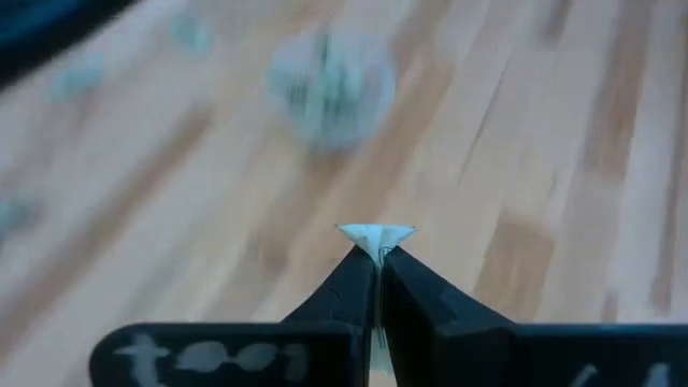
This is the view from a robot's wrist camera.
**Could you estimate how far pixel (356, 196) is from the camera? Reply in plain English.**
Pixel (356, 196) lies at roughly 294 millimetres from the camera.

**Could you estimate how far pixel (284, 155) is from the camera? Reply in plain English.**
Pixel (284, 155) lies at roughly 311 millimetres from the camera.

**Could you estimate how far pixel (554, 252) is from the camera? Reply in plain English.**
Pixel (554, 252) lies at roughly 275 millimetres from the camera.

